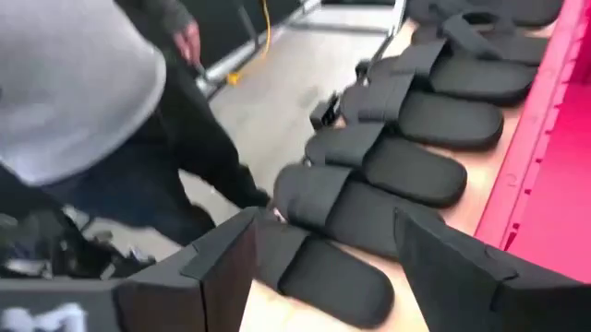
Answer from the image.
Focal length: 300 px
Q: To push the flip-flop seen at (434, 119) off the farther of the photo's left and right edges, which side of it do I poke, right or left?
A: right
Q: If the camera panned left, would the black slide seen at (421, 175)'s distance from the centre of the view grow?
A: yes
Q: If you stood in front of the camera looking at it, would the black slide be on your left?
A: yes
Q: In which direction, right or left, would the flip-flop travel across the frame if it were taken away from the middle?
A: right
